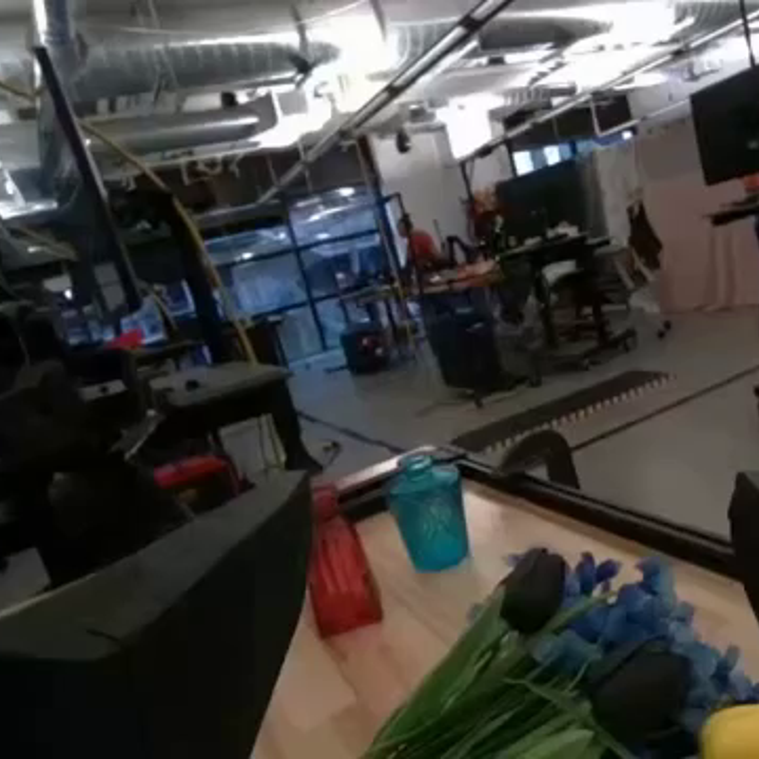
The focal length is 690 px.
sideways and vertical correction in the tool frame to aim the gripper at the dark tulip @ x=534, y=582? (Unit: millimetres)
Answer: right by 26 and down by 172
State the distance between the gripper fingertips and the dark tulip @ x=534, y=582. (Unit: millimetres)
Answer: 272
